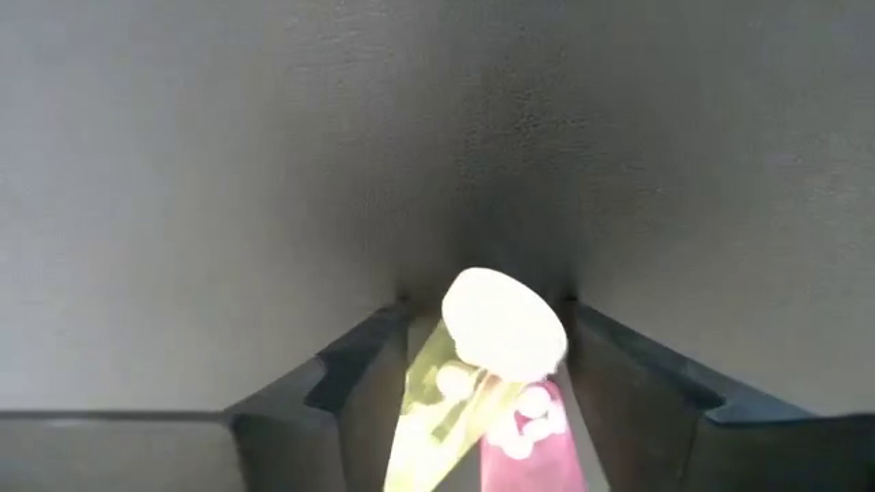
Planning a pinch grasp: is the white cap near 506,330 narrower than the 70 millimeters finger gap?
Yes

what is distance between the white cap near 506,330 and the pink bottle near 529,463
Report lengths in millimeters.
27

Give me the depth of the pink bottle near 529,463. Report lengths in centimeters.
9.0

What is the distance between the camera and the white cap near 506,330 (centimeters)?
9.5

